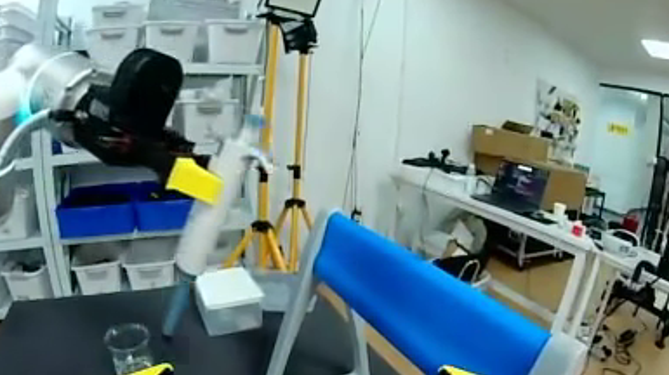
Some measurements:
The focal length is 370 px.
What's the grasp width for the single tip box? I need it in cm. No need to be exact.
12 cm

